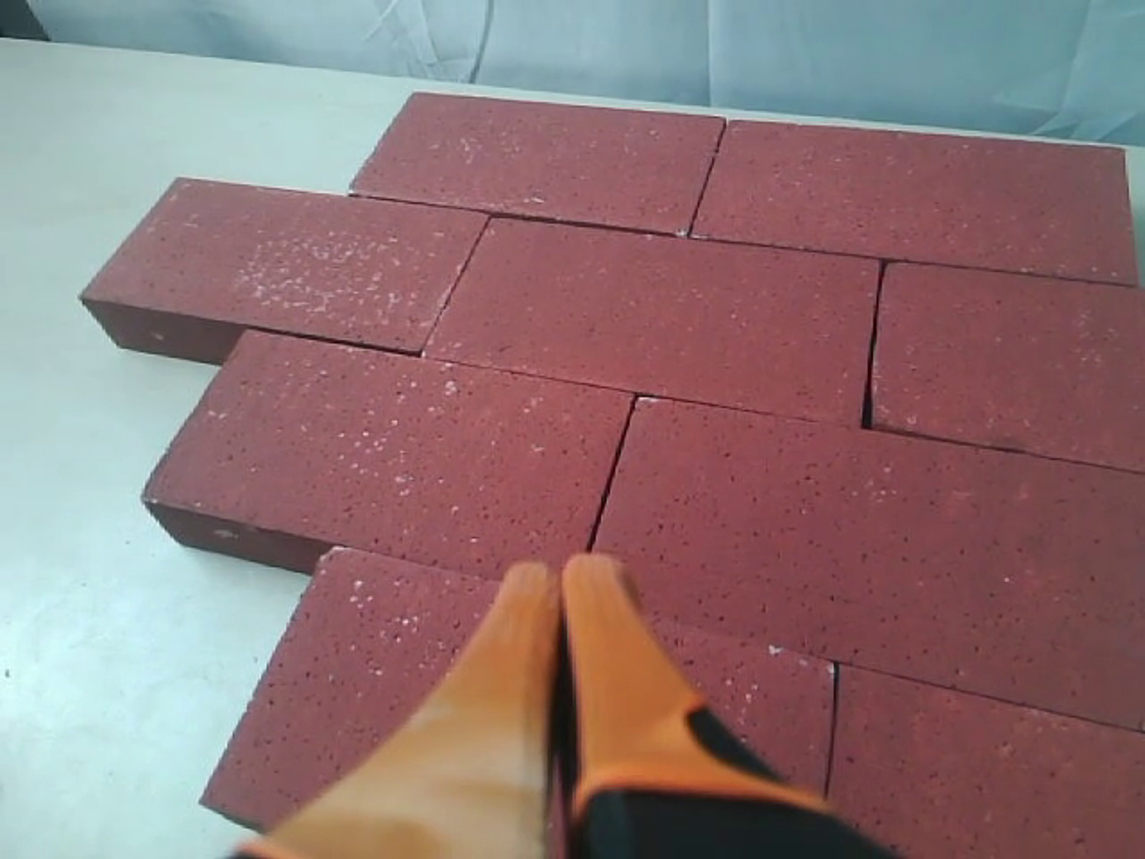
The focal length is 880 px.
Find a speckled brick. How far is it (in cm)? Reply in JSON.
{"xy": [562, 161], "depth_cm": 58.4}
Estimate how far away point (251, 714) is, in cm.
37.8
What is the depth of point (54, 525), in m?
0.517
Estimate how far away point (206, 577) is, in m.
0.483
